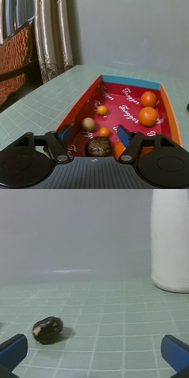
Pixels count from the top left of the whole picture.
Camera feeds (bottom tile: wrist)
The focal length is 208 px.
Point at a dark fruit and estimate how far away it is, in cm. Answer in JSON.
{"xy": [48, 330], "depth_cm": 25.9}
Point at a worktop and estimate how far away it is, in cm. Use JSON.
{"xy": [156, 321], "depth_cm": 29.9}
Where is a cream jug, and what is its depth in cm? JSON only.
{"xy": [181, 249], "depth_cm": 34.9}
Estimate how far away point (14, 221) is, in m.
0.52
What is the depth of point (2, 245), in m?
0.55
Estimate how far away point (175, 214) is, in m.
0.33
